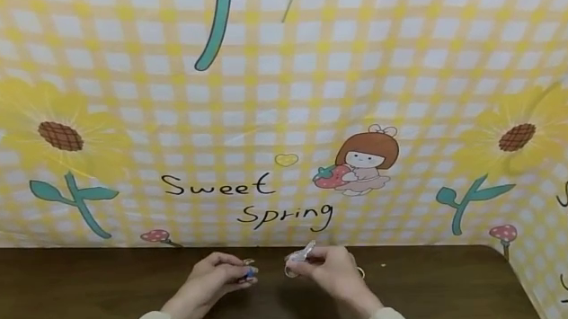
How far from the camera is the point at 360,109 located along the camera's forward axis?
55.9 centimetres

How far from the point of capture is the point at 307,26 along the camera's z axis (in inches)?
17.84

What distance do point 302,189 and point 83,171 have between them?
314 mm

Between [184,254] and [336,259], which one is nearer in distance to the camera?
[336,259]

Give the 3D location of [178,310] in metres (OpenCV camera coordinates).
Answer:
(-0.130, 0.207, 0.539)

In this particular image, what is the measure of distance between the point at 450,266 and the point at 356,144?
39.1 centimetres

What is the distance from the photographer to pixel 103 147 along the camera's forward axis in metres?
0.577

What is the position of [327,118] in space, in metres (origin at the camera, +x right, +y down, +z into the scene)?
(0.056, -0.057, 0.556)

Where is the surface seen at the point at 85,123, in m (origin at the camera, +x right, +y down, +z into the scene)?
(-0.243, -0.048, 0.541)

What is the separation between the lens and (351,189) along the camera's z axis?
2.258ft

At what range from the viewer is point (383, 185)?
681 millimetres

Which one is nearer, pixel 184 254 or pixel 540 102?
pixel 540 102

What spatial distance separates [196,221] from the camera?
72.4 cm

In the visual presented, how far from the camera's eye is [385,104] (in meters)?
0.561

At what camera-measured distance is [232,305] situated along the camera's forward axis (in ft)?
2.330

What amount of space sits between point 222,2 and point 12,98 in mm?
299

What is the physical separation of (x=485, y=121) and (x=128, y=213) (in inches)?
21.69

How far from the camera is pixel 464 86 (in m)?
0.544

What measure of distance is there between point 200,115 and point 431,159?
347 millimetres

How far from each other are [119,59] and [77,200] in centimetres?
33.4
